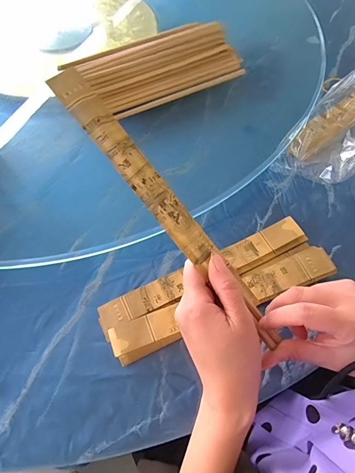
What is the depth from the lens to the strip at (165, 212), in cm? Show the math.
Opposite edges: (60, 74), (258, 321)
True size parallel to the image plane ~ 27.5 cm
Size in pixels = sqrt((258 - 60)**2 + (321 - 74)**2) = 317 px
Focal length ~ 310 px
Depth = focal length * true size / size in pixels = 310 * 27.5 / 317 = 26.9 cm
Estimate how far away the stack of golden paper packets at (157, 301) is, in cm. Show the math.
Opposite edges: (108, 342), (323, 248)
True size parallel to the image plane ~ 27.6 cm
Size in pixels = sqrt((323 - 108)**2 + (342 - 248)**2) = 235 px
Depth = focal length * true size / size in pixels = 310 * 27.6 / 235 = 36.4 cm
